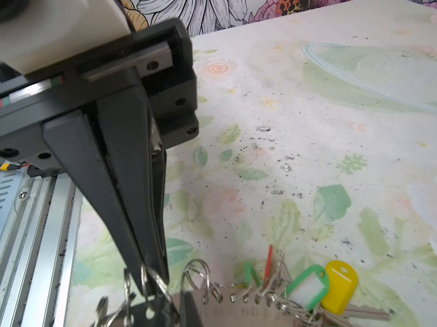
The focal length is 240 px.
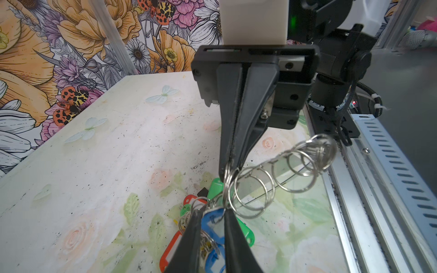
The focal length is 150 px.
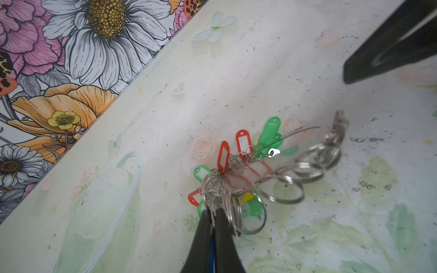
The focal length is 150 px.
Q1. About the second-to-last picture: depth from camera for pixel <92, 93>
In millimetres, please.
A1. roughly 624 millimeters

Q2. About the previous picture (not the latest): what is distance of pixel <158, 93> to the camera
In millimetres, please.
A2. roughly 544 millimeters

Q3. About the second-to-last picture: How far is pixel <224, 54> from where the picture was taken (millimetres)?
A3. roughly 128 millimeters

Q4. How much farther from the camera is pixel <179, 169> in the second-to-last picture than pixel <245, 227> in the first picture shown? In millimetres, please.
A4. 66 millimeters

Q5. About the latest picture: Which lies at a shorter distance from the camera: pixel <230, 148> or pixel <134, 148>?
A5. pixel <230, 148>

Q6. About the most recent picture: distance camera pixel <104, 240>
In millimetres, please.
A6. roughly 272 millimeters

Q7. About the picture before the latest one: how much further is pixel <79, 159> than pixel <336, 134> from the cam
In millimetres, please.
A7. roughly 84 millimeters

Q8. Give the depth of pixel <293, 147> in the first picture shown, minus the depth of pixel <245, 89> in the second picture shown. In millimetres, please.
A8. 206 millimeters

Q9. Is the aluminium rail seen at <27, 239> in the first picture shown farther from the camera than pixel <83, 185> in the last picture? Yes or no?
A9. no

